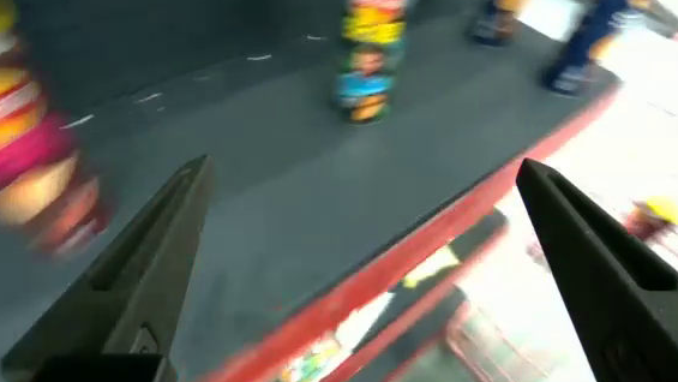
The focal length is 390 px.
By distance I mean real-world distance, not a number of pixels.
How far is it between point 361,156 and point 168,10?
0.252 meters

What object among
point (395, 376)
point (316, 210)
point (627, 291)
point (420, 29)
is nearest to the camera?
point (627, 291)

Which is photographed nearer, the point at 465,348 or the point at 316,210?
the point at 316,210

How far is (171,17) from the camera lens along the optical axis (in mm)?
402

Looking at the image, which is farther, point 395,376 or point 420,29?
point 395,376

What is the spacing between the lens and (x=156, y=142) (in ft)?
1.448

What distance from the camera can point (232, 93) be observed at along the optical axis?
1.622 ft

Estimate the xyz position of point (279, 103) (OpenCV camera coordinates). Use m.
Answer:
(-0.077, -0.110, 0.501)

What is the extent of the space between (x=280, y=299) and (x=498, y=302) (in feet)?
3.530

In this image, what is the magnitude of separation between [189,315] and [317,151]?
22.0 cm

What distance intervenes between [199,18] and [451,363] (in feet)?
3.624

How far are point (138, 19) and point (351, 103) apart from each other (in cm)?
23.5

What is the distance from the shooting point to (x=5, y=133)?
239 millimetres

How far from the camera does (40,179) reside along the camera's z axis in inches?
10.76

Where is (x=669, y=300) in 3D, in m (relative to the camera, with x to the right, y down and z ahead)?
(0.064, 0.021, 0.077)

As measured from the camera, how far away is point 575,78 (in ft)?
1.738

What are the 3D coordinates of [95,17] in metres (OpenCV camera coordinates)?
(-0.223, -0.159, 0.356)

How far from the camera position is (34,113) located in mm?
248

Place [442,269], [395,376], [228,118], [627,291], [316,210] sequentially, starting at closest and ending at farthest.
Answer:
1. [627,291]
2. [316,210]
3. [228,118]
4. [442,269]
5. [395,376]

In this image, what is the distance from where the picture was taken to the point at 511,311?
1223mm

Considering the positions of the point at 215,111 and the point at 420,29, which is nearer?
the point at 215,111

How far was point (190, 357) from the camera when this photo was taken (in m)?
0.305

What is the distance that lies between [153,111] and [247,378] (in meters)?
0.310
